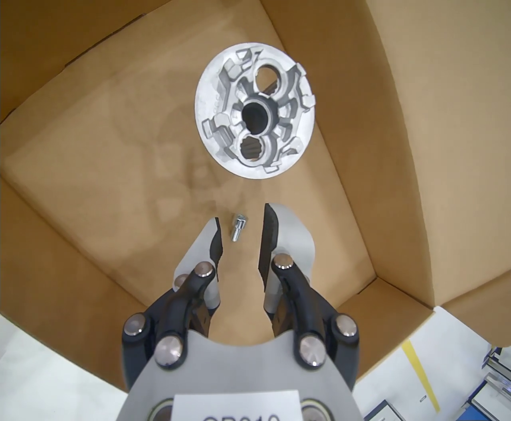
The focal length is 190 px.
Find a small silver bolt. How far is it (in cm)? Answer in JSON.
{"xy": [240, 219], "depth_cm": 15.3}
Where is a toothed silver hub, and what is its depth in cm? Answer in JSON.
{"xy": [254, 132], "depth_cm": 8.7}
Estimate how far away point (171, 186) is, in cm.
13.9
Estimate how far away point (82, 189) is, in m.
0.12
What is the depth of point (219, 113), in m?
0.08
